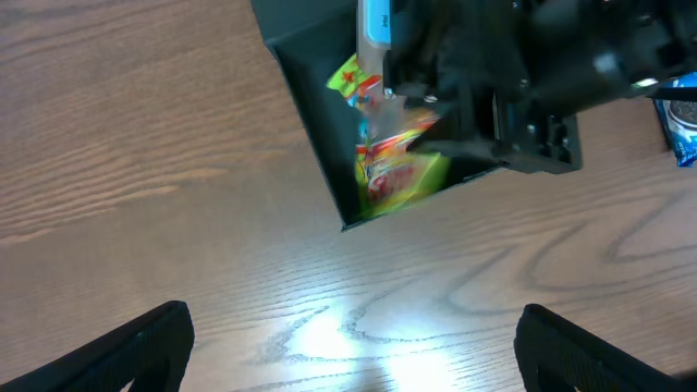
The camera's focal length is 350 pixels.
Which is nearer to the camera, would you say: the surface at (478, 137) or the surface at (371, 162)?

surface at (478, 137)

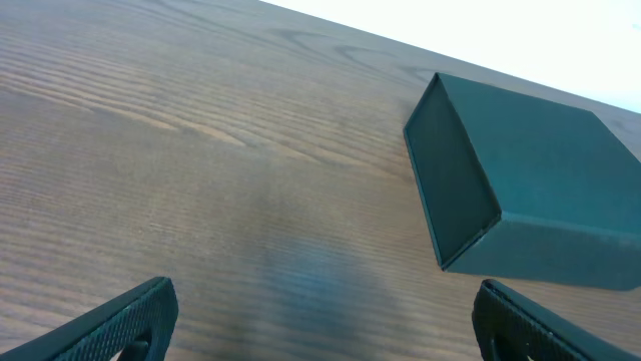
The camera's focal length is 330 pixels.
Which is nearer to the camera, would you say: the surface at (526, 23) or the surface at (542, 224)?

surface at (542, 224)

